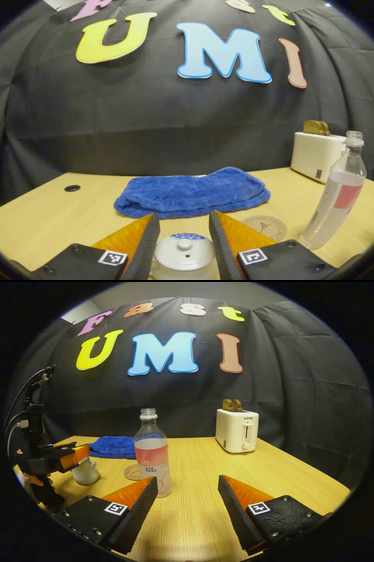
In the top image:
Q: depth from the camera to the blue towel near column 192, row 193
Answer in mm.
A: 347 mm
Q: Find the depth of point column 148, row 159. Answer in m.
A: 0.542 m
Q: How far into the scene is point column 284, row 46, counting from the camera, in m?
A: 0.487 m
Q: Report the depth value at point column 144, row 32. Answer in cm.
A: 46.3 cm
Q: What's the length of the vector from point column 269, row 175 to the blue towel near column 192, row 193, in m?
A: 0.329 m
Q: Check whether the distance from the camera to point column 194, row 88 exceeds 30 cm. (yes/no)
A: yes
